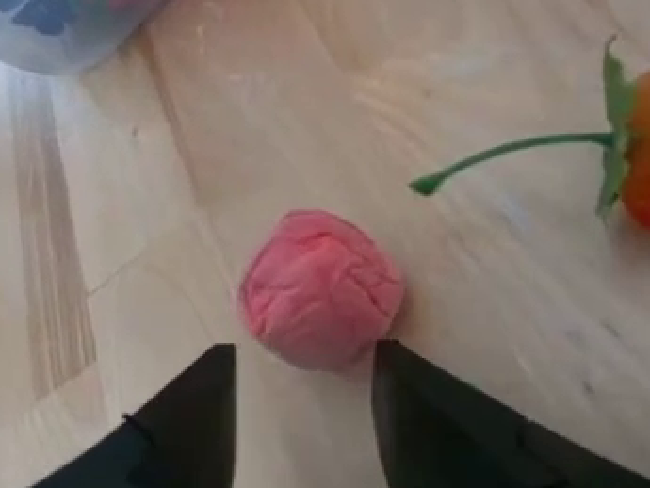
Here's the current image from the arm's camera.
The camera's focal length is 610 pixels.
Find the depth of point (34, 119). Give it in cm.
21.9 centimetres

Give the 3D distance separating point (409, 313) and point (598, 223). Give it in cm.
3.5 centimetres

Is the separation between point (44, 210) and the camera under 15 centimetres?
nope

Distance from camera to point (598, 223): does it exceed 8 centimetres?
yep

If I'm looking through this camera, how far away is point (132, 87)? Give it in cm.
19.2 centimetres

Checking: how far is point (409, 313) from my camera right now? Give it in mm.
120 millimetres

